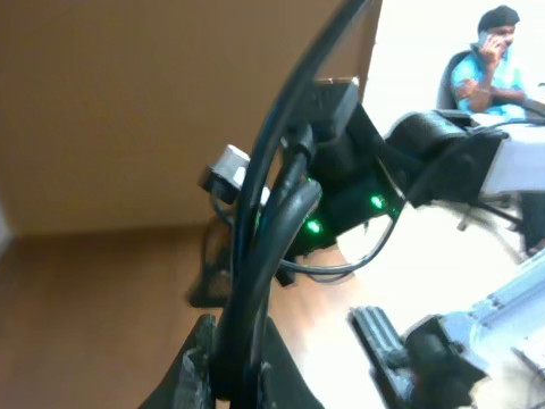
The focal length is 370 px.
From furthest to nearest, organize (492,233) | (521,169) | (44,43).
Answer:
1. (492,233)
2. (44,43)
3. (521,169)

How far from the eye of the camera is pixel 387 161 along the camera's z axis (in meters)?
0.314

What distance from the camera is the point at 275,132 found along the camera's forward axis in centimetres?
9.2

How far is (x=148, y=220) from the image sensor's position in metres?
0.913

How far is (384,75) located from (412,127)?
2.486m

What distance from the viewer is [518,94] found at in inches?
96.64

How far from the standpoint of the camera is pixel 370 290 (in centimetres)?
77.8

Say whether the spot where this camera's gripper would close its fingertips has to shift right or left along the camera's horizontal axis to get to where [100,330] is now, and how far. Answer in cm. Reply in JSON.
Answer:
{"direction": "left", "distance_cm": 30.0}

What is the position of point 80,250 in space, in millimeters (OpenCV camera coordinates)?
(-450, 107, 825)

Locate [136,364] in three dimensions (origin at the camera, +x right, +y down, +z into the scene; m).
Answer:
(-0.222, 0.261, 0.584)

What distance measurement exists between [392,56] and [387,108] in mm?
354

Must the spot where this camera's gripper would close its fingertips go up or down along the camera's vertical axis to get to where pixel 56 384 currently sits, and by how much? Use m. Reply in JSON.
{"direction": "down", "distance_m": 0.246}

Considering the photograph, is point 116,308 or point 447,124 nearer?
point 447,124

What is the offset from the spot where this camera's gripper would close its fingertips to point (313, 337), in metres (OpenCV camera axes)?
(0.081, 0.202, 0.565)

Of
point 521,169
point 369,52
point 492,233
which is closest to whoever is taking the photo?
point 521,169

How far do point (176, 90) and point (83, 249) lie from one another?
0.426 metres

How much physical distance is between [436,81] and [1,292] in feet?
9.149

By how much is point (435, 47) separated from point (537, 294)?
253.5cm

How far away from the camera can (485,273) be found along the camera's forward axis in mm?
2170

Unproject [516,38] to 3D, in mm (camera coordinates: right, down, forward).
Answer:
(1585, -1088, 2527)

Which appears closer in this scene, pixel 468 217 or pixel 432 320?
pixel 432 320

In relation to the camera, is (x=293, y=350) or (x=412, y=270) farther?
(x=412, y=270)

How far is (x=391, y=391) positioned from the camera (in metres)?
0.569

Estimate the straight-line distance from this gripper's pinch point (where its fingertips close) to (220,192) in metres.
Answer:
0.249

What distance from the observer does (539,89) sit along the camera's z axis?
106.54 inches

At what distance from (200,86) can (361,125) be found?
562 mm

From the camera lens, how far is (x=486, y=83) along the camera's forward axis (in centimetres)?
244.4
